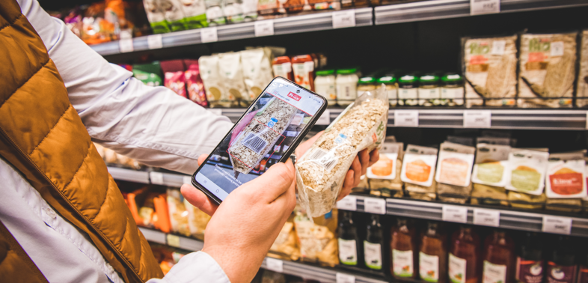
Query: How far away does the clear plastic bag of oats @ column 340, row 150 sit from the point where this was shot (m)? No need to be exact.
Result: 0.43
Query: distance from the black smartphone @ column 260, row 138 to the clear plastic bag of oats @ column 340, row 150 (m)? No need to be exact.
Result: 0.10
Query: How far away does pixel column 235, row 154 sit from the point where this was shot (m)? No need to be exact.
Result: 0.40
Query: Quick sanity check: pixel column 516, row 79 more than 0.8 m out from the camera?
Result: Nope.
